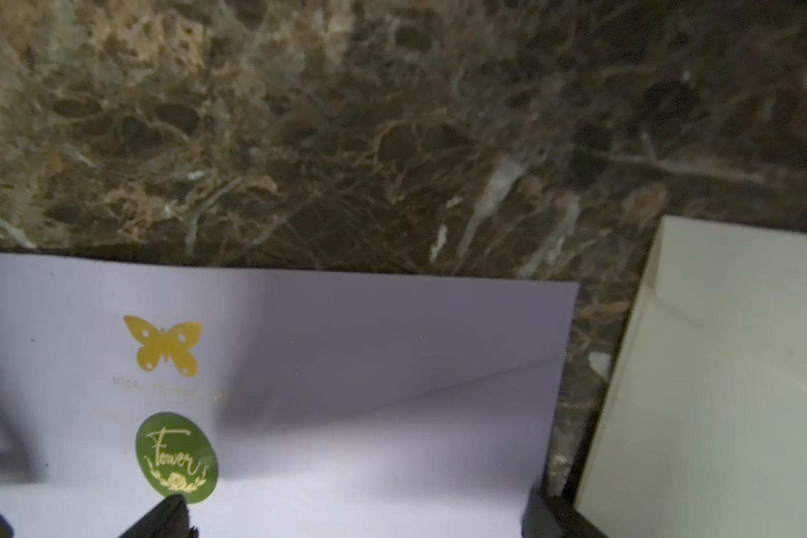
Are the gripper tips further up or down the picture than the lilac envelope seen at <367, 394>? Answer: down
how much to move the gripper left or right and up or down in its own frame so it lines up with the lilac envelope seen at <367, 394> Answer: right by 0.2 cm, then up by 2.5 cm
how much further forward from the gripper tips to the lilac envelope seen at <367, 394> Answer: about 1.5 cm
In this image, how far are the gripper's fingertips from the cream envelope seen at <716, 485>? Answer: about 9.2 cm
